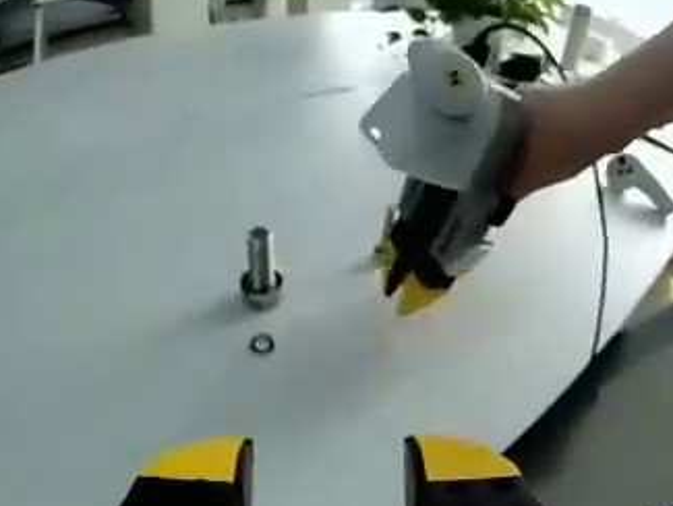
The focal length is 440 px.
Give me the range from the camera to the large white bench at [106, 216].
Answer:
~41.7 centimetres.
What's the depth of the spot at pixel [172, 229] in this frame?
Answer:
~41.3 centimetres.
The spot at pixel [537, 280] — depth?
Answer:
~40.3 centimetres.
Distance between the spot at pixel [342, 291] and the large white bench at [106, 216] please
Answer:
~26.2 centimetres.
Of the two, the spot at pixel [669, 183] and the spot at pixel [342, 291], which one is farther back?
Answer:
The spot at pixel [669, 183].
